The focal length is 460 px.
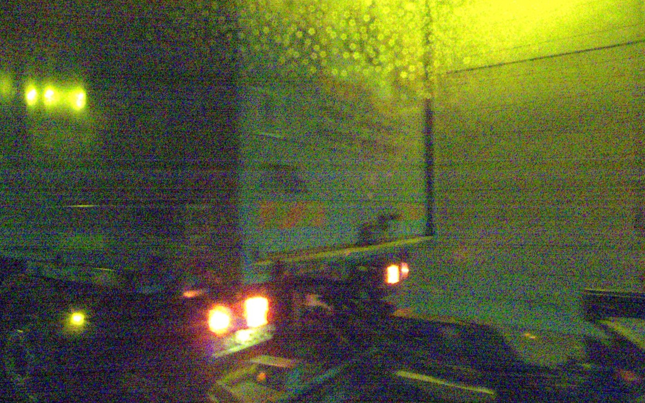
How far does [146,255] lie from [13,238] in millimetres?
1424

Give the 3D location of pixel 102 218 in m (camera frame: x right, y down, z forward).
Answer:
(-1.23, 0.09, 2.59)

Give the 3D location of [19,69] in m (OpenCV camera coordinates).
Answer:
(-2.03, -0.85, 3.14)

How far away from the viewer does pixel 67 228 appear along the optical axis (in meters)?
2.79

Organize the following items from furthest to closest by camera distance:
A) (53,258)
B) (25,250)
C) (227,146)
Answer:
(25,250), (53,258), (227,146)

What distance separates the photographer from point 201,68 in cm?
214

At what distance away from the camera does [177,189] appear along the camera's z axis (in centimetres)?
227

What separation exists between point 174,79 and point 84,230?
1063mm

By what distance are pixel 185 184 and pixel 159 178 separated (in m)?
0.18

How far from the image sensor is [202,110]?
2148mm

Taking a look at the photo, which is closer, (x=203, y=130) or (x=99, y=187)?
(x=203, y=130)

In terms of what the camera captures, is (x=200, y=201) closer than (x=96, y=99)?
Yes

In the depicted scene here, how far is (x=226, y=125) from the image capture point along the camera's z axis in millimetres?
2057

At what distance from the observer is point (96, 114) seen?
104 inches

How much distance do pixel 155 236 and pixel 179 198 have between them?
23 centimetres

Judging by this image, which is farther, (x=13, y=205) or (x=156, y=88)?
(x=13, y=205)

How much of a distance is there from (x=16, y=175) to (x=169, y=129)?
1573mm

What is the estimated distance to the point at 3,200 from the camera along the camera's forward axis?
3.23 meters

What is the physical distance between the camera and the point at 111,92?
8.42 ft

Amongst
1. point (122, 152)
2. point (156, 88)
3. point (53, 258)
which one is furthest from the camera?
point (53, 258)

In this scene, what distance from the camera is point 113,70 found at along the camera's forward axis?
255 centimetres

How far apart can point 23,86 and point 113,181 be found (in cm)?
119

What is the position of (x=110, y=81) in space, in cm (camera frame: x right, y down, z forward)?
(-117, -63, 257)
